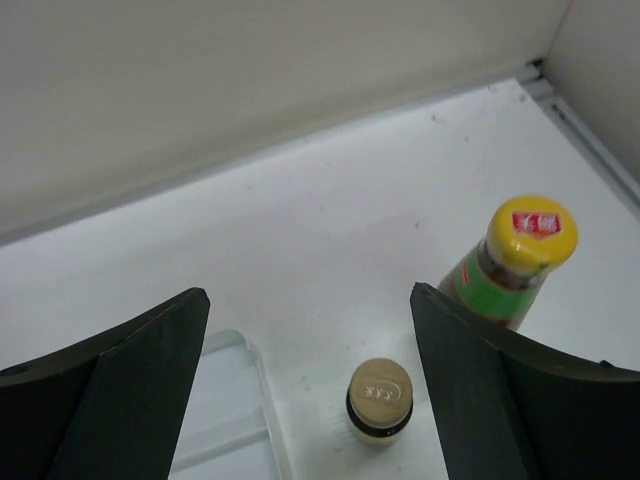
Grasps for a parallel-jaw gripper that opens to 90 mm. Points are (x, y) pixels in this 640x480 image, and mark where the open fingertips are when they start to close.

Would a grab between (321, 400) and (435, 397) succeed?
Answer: Yes

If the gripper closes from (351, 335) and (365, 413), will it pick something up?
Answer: No

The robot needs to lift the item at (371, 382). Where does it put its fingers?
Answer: [[329, 391], [432, 411]]

